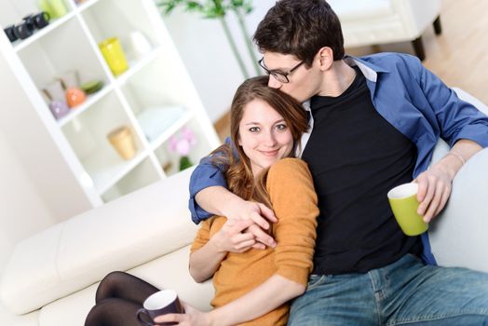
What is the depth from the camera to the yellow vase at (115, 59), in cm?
318.9
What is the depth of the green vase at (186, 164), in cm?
360.9
